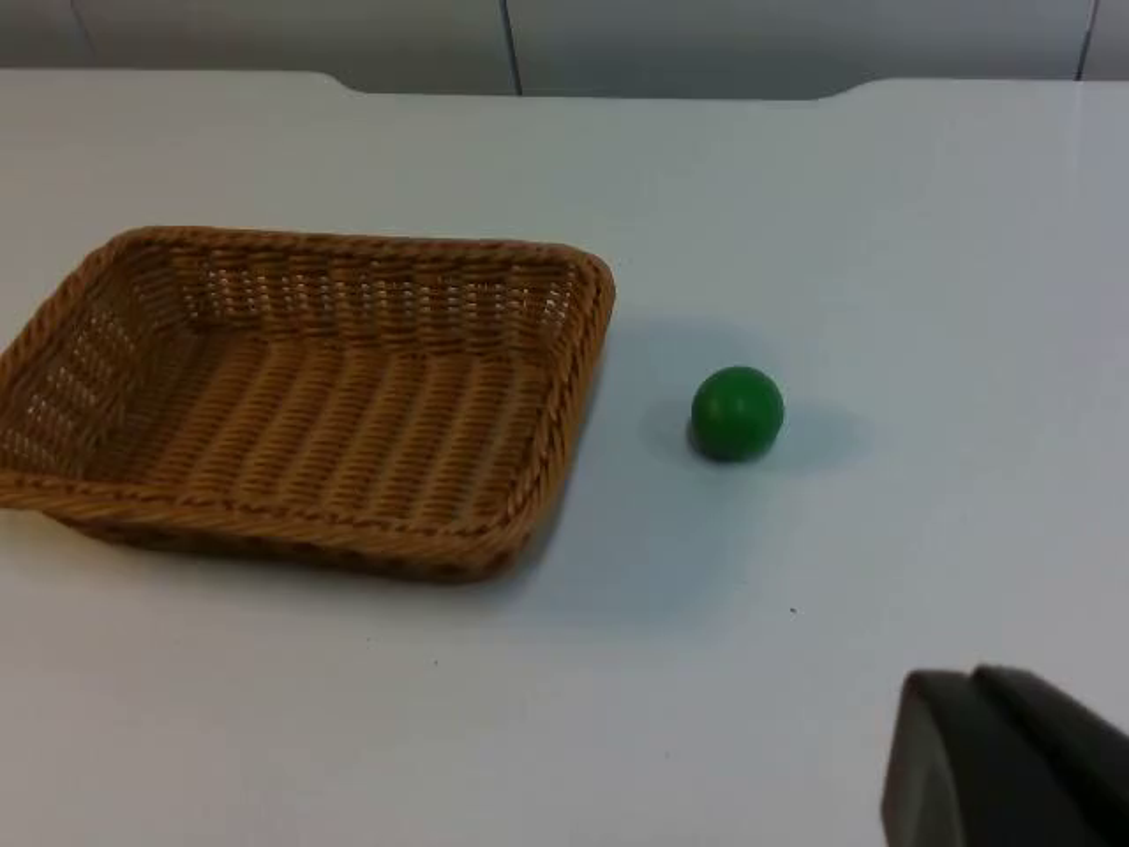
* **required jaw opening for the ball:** 0.04 metres
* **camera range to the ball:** 0.50 metres
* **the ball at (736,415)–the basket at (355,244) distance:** 0.23 metres
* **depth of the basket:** 0.57 metres
